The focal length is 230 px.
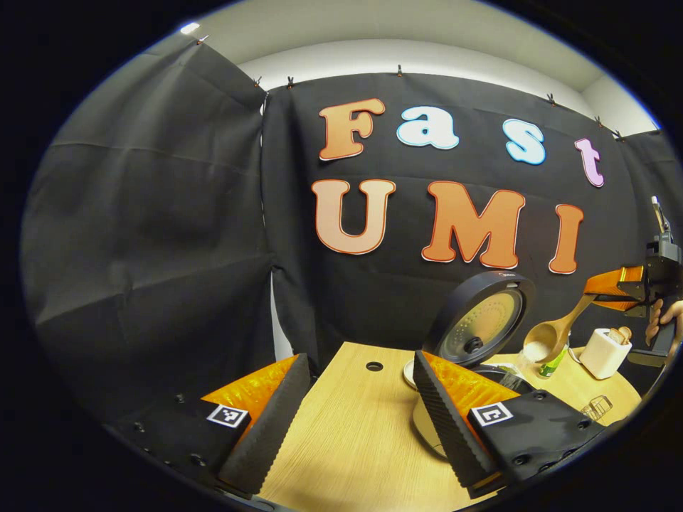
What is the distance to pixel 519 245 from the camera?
641mm

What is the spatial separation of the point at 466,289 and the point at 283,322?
0.921 metres

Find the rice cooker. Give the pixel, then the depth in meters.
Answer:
(471, 355), 0.382 meters

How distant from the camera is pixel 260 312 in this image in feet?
3.082

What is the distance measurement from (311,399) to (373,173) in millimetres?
860

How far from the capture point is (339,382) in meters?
0.583

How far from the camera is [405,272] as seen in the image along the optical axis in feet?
2.637

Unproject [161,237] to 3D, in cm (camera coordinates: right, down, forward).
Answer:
(-49.2, -5.8, 47.5)

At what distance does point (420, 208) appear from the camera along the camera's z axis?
74.3 cm

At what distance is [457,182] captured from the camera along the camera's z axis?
689 millimetres

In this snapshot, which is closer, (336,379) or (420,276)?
(336,379)

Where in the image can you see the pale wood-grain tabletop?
[342, 434]

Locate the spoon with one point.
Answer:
(553, 333)

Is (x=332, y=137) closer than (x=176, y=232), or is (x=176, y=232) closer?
(x=176, y=232)

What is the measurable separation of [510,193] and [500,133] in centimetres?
28.8

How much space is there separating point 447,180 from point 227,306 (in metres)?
0.935

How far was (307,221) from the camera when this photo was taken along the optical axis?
3.143 feet

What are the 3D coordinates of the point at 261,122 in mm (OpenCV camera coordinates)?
(-403, -735, 880)

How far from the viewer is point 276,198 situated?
0.943 m

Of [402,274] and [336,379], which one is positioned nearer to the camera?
[336,379]
